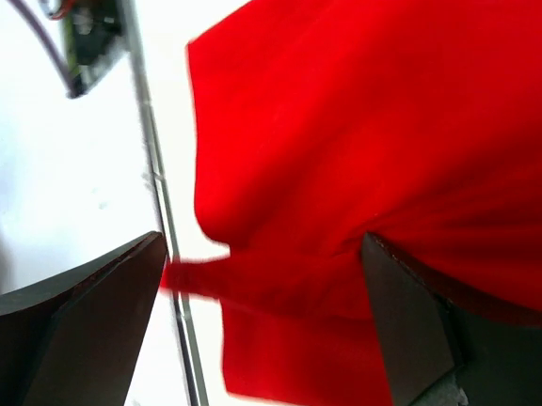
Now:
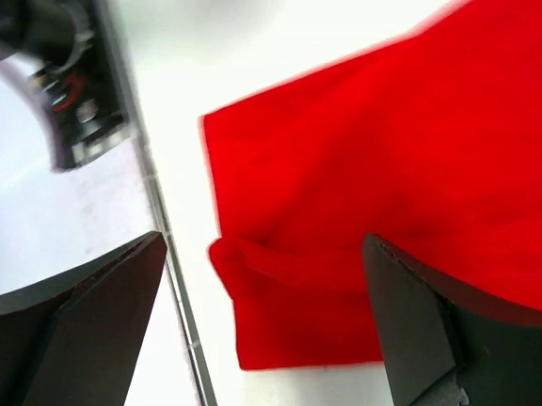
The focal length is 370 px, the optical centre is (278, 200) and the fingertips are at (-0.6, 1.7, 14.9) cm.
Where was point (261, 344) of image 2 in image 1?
[248, 366]
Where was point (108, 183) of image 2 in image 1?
[111, 110]
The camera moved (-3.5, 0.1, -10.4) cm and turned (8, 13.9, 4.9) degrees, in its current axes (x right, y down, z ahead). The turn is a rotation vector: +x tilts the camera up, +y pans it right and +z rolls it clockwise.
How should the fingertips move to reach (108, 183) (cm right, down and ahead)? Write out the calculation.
Same point in image 1: (111, 110)
Lens distortion: small
Without the rotation = (111, 110) rotated by (-8, -13.9, -4.9) degrees = (-13, 174)
Parallax in x = -13 − 108 = -121 px
Pixels from centre = -13 − 278 = -291 px
Depth = (focal length × move right − pixels from centre × move ahead) ÷ parallax = (370 × (-3.5) − (-291) × (-10.4)) ÷ (-121) = (-1295 − 3026.4) ÷ (-121) = -4321.4 ÷ (-121) = 35.7 cm
Right of the camera ≈ -16.6 cm
Down from the camera ≈ -1.6 cm
From the fingertips = (right, down, depth) − fingertips = (-16.6, -1.6, 35.7) − (-0.6, 1.7, 14.9) = (-16.0, -3.3, 20.8) cm
Between the fingers? no
